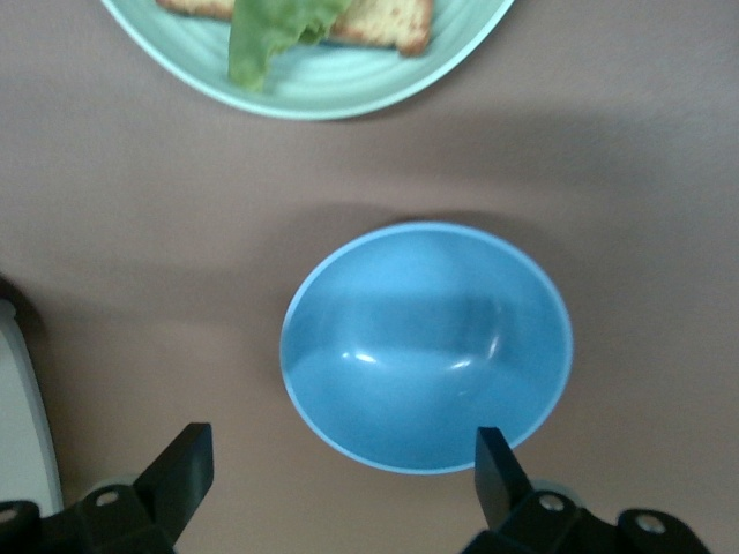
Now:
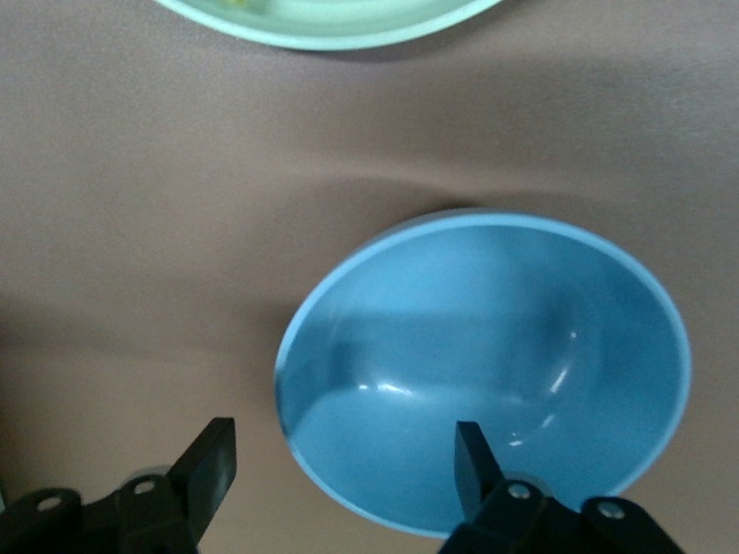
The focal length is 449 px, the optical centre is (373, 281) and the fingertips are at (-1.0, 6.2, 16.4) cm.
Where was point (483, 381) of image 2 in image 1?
[433, 348]
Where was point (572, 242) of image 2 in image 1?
[487, 245]
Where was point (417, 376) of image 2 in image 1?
[384, 344]
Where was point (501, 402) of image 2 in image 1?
[447, 363]
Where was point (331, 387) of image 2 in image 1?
[319, 348]
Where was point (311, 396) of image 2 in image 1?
[302, 355]
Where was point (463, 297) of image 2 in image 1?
[417, 283]
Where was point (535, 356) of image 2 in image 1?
[472, 328]
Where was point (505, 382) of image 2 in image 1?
[451, 348]
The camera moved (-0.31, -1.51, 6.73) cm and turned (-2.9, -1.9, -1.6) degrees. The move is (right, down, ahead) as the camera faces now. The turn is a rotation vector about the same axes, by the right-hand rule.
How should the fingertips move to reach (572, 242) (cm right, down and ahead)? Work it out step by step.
In image 1: (487, 245)
Lens distortion: small
Without the rotation = (487, 245) rotated by (2.9, 1.9, 1.6) degrees = (505, 225)
Disparity in x = 505 - 572 = -67 px
Pixels from centre = 505 - 373 = 132 px
Depth = (focal length * move right - pixels from centre * move ahead) / disparity = (449 * (-0.31) - 132 * 6.73) / (-67) = (-139.19 - 888.36) / (-67) = -1027.55 / (-67) = 15.3 cm
Right of the camera = (x - centre x) * depth / focal length = (572 - 373) * 15.3 / 449 = 6.8 cm
Down from the camera = (y - centre y) * depth / focal length = (242 - 281) * 15.3 / 449 = -1.3 cm
Offset = (right, down, depth) - fingertips = (6.8, -1.3, 15.3) - (-1.0, 6.2, 16.4) = (7.8, -7.5, -1.1) cm
Between the fingers? no
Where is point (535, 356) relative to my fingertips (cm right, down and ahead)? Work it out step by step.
In image 1: (472, 328)
Lens distortion: small
Without the rotation = (472, 328) rotated by (2.9, 1.9, 1.6) degrees = (486, 308)
Disparity in x = 486 - 535 = -49 px
Pixels from centre = 486 - 373 = 113 px
Depth = (focal length * move right - pixels from centre * move ahead) / disparity = (449 * (-0.31) - 113 * 6.73) / (-49) = (-139.19 - 760.49) / (-49) = -899.68 / (-49) = 18.4 cm
Right of the camera = (x - centre x) * depth / focal length = (535 - 373) * 18.4 / 449 = 6.6 cm
Down from the camera = (y - centre y) * depth / focal length = (356 - 281) * 18.4 / 449 = 3.1 cm
Offset = (right, down, depth) - fingertips = (6.6, 3.1, 18.4) - (-1.0, 6.2, 16.4) = (7.6, -3.1, 2.0) cm
Between the fingers? no
